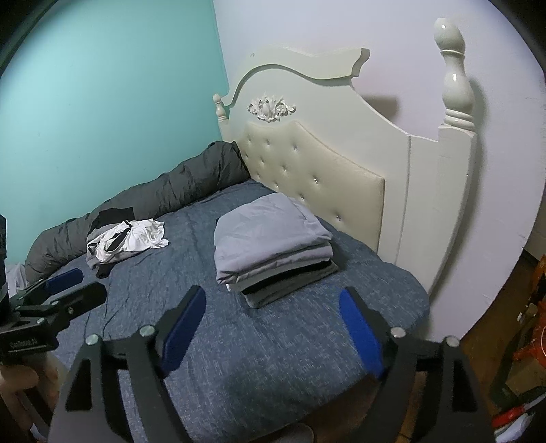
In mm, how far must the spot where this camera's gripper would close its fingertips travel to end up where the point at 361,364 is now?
298

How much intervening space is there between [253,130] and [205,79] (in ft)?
2.201

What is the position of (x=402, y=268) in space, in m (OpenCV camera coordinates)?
(0.339, 0.088, 0.462)

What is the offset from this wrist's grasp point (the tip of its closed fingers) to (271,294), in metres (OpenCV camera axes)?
(-0.002, 0.101, 0.330)

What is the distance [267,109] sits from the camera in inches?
26.84

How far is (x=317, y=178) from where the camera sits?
61.2cm

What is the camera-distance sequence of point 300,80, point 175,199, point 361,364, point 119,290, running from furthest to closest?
point 175,199 > point 119,290 > point 300,80 > point 361,364

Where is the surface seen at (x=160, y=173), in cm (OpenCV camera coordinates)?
(-72.4, -39.0, 118.4)

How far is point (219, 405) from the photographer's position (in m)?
0.276

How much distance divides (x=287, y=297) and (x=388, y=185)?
13.52 inches

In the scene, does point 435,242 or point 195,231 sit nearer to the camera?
point 435,242

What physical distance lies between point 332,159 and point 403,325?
43.5 cm

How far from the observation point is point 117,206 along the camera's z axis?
94.1 cm

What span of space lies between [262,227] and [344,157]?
27.3cm

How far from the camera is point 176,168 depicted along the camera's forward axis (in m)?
1.077

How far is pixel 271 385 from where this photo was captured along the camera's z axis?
29.9cm

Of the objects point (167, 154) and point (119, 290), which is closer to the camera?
point (119, 290)

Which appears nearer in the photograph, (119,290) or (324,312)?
(324,312)

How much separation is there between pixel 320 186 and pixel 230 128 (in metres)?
0.798

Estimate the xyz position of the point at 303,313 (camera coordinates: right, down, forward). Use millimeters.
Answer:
(65, 166, 414)

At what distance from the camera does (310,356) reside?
0.332m

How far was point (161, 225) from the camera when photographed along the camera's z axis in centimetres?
91.7

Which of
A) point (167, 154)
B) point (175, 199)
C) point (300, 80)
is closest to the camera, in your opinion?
point (300, 80)

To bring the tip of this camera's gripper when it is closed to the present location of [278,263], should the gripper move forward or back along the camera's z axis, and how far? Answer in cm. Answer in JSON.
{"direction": "forward", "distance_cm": 27.0}

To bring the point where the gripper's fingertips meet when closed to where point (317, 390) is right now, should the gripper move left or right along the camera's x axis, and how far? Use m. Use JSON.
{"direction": "right", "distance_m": 0.076}

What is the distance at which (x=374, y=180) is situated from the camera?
1.400 feet

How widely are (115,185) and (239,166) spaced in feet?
2.758
